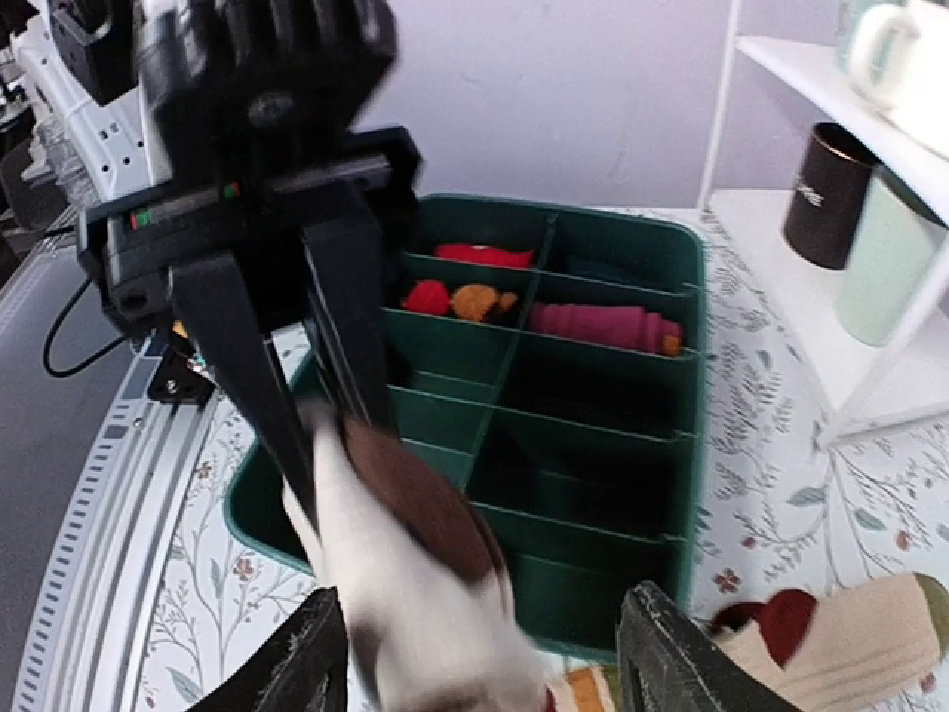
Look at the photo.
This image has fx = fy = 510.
Question: Report the distance the green divided tray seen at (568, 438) lies ahead of the fingertips along the gripper's heading. Tell me briefly.
Answer: That'd be 17.7 cm.

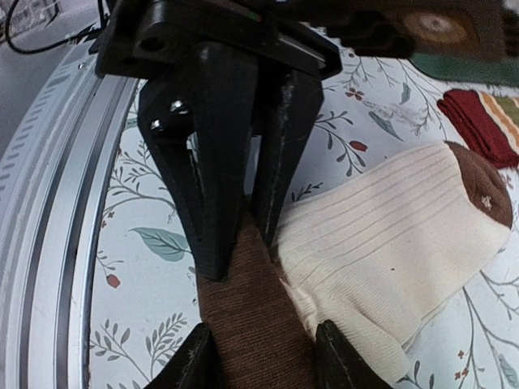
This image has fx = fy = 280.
Question: Report the distance the cream sock lies ahead of the fingertips along the gripper's heading. Tell me briefly.
Answer: That'd be 3.1 cm.

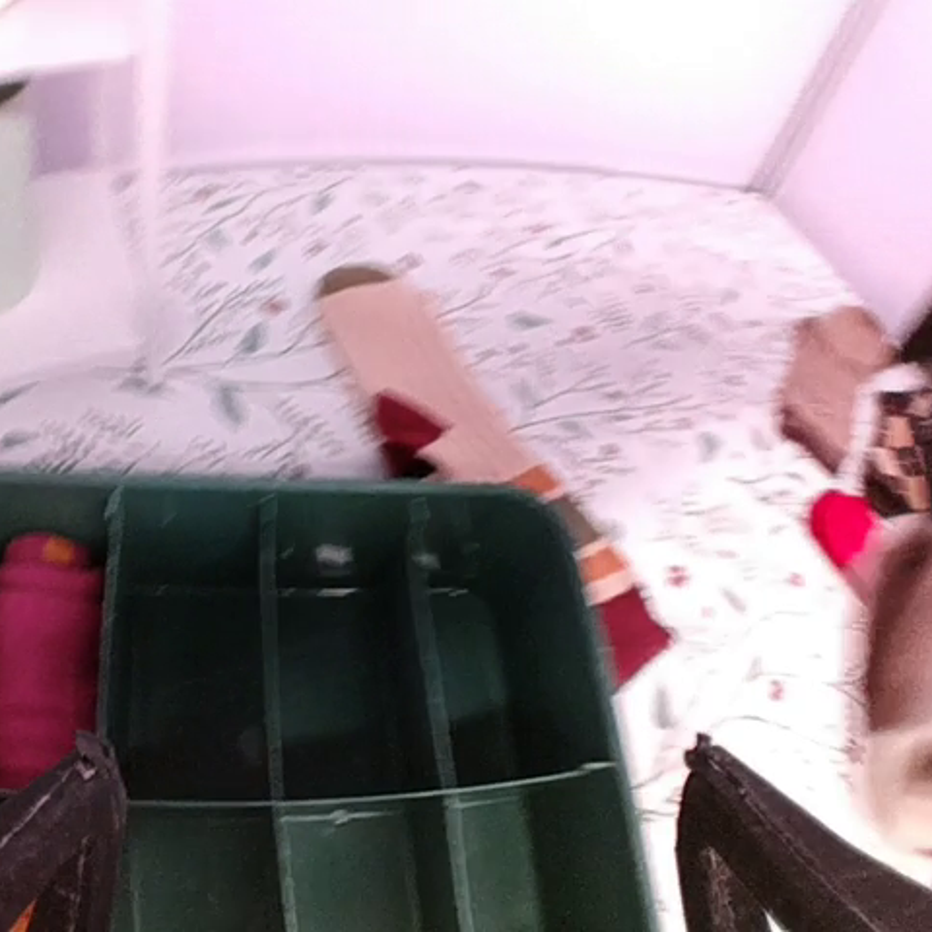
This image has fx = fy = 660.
Question: Report the distance the green divided bin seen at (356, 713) lies ahead of the fingertips along the gripper's heading. Tell me briefly.
Answer: That'd be 14.3 cm.

